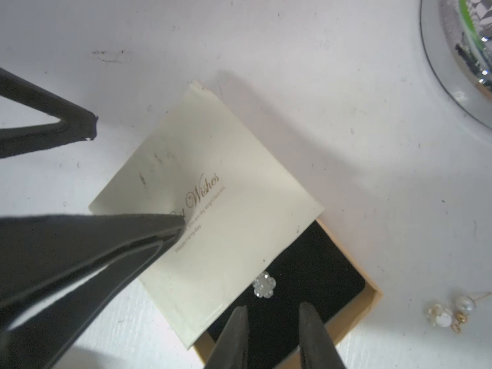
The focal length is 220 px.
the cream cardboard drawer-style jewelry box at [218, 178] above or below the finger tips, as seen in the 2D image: Above
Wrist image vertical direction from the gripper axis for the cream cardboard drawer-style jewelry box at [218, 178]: Up
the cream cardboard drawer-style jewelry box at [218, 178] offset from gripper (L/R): Left: 2.1 centimeters
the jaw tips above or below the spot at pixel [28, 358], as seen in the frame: Above
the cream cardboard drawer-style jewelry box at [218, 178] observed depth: 11.2 centimeters
